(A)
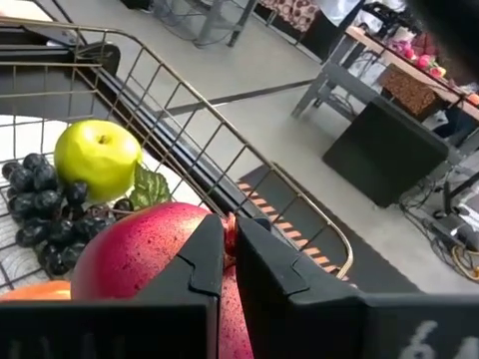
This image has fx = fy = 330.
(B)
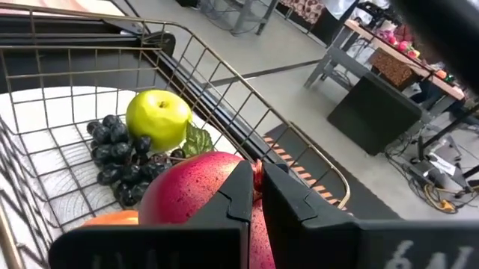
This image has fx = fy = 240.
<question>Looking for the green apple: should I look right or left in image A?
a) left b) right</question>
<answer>a</answer>
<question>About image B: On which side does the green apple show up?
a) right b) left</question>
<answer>b</answer>
